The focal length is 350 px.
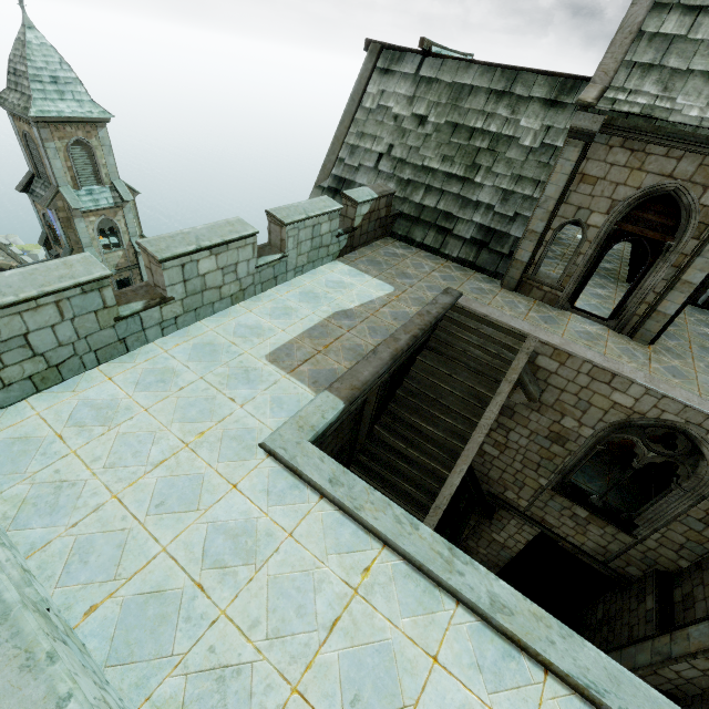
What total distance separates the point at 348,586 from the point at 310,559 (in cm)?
55

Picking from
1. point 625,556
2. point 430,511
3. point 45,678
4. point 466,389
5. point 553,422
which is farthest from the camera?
point 625,556

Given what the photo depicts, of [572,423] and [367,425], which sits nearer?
[367,425]

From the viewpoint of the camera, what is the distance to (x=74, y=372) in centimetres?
610

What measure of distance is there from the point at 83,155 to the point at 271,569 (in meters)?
37.6

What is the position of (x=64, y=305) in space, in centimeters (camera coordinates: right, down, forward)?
(-448, -76, 548)

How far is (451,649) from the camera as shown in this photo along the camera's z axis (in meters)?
3.95

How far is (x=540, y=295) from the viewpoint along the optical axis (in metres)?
11.0

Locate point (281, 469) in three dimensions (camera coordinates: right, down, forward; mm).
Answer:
(-1095, 1731, 5352)

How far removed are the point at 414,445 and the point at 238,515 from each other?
5531 mm

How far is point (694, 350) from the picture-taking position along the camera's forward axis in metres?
10.1

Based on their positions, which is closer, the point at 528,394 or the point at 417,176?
the point at 528,394

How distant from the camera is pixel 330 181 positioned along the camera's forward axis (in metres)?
14.5

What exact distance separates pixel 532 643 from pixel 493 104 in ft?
47.5

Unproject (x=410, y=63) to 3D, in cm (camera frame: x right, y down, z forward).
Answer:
(209, -1086, 1323)

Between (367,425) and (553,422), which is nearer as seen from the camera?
(367,425)

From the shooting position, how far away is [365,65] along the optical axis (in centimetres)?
1391

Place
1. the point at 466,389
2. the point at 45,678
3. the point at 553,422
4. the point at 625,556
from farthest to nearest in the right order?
the point at 625,556, the point at 553,422, the point at 466,389, the point at 45,678

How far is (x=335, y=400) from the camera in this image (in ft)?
21.2

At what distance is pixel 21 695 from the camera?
210cm

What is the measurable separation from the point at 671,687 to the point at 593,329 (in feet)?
28.0

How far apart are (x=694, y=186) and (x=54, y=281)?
1281 cm

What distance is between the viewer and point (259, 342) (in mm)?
7551
